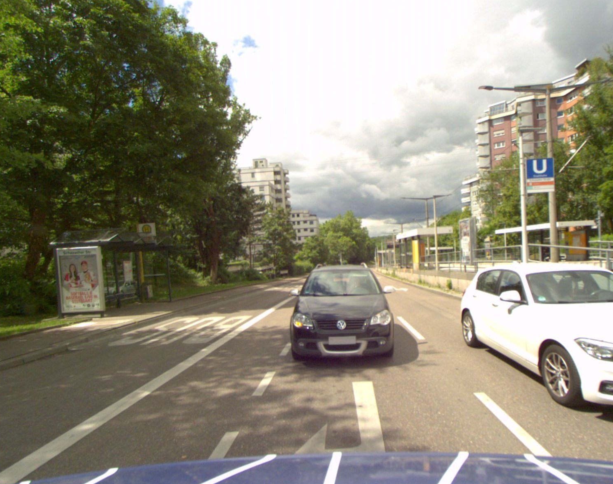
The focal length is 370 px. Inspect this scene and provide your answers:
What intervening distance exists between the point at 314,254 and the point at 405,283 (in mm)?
44367

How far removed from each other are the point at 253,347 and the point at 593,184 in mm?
62543

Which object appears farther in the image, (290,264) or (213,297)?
(290,264)

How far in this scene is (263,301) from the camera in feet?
56.5

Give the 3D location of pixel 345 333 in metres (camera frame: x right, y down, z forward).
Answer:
(0.58, 1.33, 5.26)

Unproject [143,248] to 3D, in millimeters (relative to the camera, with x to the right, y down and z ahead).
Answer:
(-6150, 306, 14994)

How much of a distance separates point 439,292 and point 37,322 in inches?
622

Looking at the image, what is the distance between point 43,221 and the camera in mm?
16872

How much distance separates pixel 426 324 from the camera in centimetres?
931

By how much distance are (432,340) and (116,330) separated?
7980 mm

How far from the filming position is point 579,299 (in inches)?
193

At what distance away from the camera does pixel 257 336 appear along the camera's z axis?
884 centimetres

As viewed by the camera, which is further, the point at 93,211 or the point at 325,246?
the point at 325,246

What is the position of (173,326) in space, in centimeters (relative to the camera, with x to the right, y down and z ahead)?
(-381, 250, 1113)

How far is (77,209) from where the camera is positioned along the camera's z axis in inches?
750

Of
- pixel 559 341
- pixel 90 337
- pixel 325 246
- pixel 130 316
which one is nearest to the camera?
pixel 559 341

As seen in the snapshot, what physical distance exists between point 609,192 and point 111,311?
1864 inches

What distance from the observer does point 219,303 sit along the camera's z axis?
1653 cm

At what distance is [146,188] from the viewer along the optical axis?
51.6 feet

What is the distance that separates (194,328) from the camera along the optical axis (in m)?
10.5

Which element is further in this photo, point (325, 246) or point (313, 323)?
point (325, 246)

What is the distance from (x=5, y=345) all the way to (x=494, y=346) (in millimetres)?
10060

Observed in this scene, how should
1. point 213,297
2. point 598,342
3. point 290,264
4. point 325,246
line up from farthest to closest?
point 325,246 > point 290,264 > point 213,297 > point 598,342
